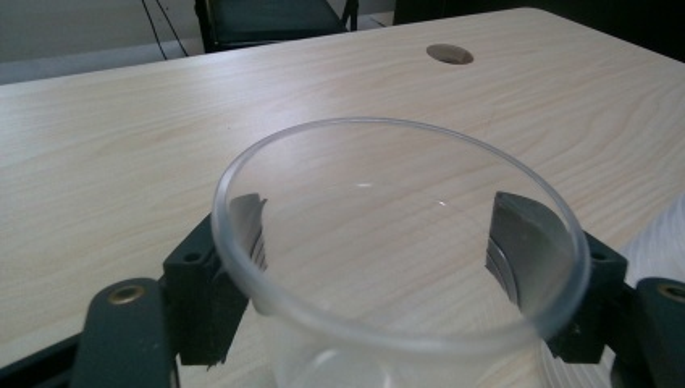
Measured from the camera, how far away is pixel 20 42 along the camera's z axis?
40.13 inches

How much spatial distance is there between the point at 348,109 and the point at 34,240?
203 millimetres

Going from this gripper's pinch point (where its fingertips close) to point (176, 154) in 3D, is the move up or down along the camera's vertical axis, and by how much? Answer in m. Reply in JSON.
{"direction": "up", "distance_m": 0.032}

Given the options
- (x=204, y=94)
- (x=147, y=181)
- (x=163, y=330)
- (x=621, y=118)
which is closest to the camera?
(x=163, y=330)

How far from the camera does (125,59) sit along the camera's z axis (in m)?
1.158

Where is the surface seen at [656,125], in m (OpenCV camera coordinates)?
(0.264, -0.058, 0.293)

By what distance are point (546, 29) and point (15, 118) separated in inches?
21.28

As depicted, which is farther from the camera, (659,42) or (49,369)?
(659,42)

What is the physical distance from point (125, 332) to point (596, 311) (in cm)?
8.7

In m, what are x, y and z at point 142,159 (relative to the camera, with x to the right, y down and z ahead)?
(-0.121, -0.021, 0.212)

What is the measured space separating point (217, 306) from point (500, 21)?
1.652ft

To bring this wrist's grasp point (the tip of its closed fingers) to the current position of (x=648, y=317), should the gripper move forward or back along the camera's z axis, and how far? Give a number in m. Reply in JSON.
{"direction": "back", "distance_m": 0.056}

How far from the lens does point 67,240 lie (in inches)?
6.62

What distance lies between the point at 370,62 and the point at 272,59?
92mm

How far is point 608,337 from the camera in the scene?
6.8 cm

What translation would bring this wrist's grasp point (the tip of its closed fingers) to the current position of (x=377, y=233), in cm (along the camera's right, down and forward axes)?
(0.9, 1.3, 7.3)

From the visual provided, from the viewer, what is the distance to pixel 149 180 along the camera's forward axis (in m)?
0.200

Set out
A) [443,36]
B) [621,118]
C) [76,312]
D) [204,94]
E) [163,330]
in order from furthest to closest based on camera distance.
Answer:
[443,36] → [621,118] → [204,94] → [76,312] → [163,330]

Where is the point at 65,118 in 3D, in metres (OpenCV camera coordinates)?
(-0.186, -0.051, 0.233)

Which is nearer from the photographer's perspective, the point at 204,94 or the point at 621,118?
the point at 204,94

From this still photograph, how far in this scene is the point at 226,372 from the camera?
134mm

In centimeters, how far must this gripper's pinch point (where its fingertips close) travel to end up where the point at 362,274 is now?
6.3

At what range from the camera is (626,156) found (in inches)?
10.13

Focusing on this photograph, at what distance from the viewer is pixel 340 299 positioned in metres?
0.157

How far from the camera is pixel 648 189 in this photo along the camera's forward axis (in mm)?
231

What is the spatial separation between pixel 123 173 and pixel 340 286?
143mm

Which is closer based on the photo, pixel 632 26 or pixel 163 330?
pixel 163 330
